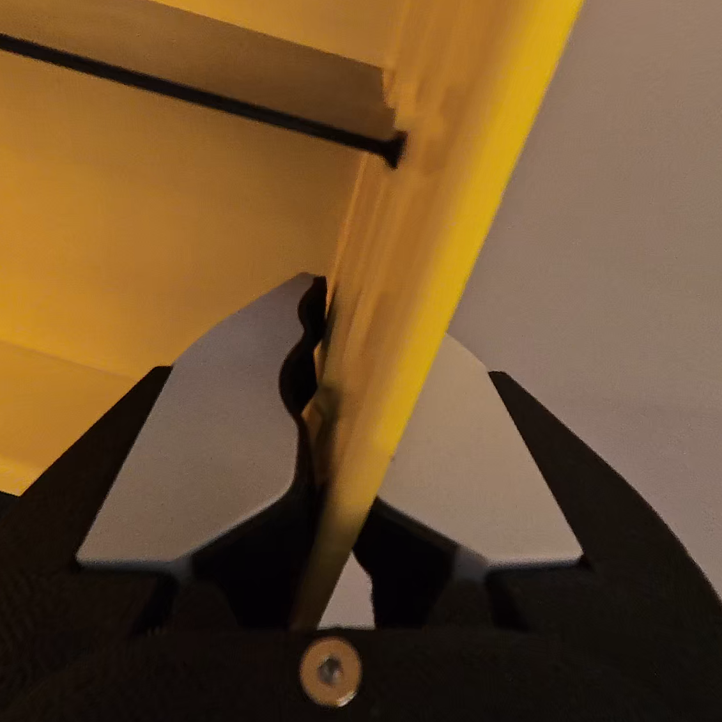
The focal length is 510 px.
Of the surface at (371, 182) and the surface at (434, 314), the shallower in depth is the surface at (434, 314).
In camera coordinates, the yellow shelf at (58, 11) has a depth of 9.7cm.
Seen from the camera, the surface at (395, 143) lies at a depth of 7.8cm.
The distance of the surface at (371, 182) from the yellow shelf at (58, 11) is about 7.4cm.
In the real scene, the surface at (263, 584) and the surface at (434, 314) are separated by 4.6cm, point to point.
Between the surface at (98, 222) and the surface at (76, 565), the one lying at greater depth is the surface at (98, 222).
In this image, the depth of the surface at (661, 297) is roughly 15.7cm.
